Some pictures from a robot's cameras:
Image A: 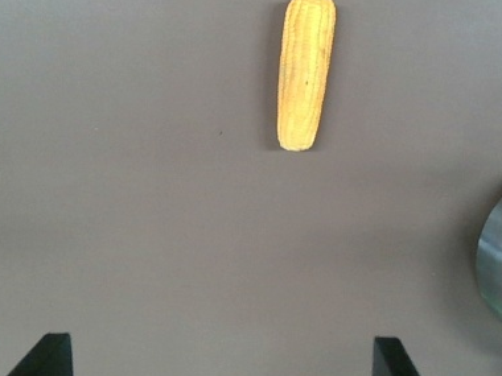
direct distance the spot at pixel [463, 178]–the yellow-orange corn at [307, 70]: 22.9 cm
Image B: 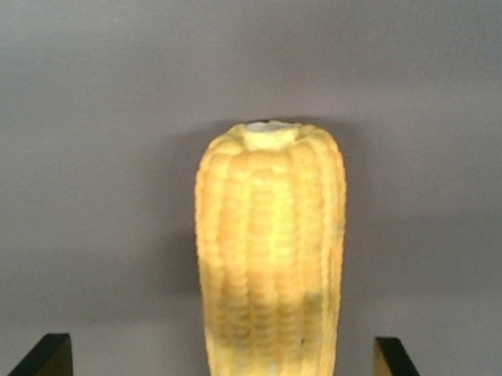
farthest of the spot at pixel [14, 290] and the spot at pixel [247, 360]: The spot at pixel [14, 290]
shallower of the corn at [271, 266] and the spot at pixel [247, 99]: The corn at [271, 266]
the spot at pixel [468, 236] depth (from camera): 20.4 cm
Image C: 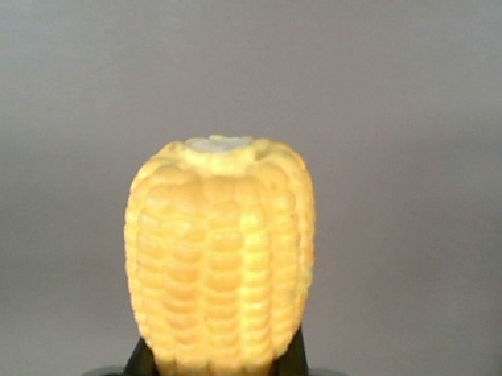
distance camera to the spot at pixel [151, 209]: 11.8 cm
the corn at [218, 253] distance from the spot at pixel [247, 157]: 2.7 cm
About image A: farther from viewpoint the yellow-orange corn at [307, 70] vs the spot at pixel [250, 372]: The spot at pixel [250, 372]
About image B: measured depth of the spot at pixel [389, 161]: 19.3 cm
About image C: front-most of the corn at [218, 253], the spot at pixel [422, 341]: The corn at [218, 253]
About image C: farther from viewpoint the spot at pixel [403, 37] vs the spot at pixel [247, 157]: The spot at pixel [403, 37]
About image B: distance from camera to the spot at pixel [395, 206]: 20.0 cm
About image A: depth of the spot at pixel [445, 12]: 52.6 cm
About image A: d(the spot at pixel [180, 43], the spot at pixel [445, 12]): 28.2 cm
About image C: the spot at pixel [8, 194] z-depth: 45.9 cm
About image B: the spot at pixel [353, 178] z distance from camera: 19.7 cm
